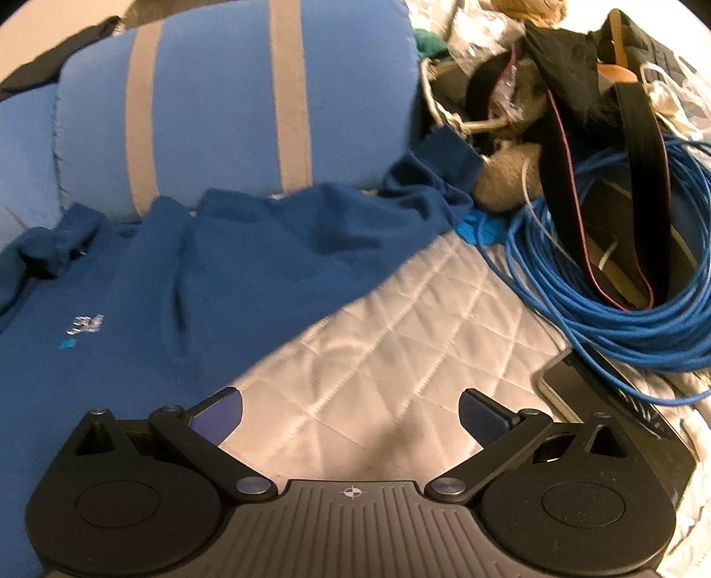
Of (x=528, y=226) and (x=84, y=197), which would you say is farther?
(x=84, y=197)

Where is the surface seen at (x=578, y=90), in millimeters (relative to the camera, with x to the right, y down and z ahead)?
(272, -269, 266)

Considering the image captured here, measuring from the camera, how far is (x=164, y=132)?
1.107 feet

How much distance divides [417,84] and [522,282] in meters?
0.307

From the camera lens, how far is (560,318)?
233mm

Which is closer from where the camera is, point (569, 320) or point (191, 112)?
point (569, 320)

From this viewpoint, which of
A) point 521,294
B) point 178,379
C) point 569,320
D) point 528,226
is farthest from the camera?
point 528,226

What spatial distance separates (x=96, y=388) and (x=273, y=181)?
329 millimetres

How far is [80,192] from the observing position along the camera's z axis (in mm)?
343

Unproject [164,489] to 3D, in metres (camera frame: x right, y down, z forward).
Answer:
(-0.037, 0.034, 0.050)

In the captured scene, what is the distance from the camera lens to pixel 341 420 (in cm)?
18.1

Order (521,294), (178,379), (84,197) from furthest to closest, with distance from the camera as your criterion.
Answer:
(84,197) > (521,294) > (178,379)

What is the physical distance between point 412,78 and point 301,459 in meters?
0.461

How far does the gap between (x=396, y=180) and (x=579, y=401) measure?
31.6cm

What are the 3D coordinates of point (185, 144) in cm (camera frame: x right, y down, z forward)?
(-21.7, -21.7, 35.2)

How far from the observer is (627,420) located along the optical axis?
0.544ft

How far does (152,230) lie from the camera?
27.8cm

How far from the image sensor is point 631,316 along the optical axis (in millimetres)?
200

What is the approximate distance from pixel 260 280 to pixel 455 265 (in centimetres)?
17.8

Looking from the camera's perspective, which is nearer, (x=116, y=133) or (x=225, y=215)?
(x=225, y=215)

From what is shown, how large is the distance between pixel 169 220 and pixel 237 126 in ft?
0.531

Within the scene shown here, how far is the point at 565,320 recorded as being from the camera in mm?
232

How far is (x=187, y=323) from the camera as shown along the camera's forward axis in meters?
0.210
